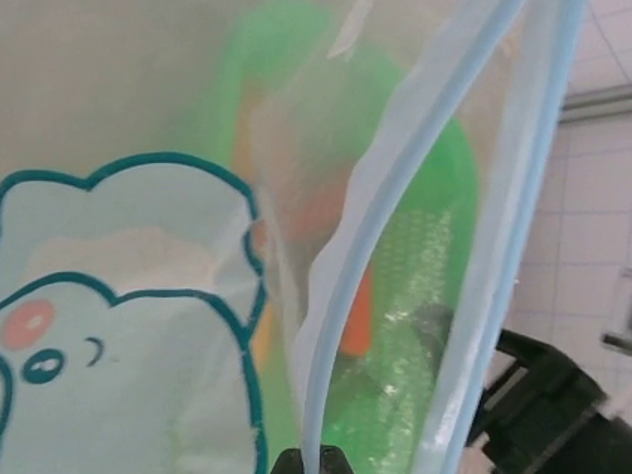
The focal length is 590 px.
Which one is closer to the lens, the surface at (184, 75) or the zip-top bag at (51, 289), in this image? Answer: The zip-top bag at (51, 289).
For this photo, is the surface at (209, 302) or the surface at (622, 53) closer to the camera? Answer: The surface at (209, 302).
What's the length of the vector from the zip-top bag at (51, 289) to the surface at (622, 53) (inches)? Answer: 29.1 in.
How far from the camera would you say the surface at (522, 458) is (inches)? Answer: 10.8 in.
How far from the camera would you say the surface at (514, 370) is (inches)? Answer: 11.6 in.
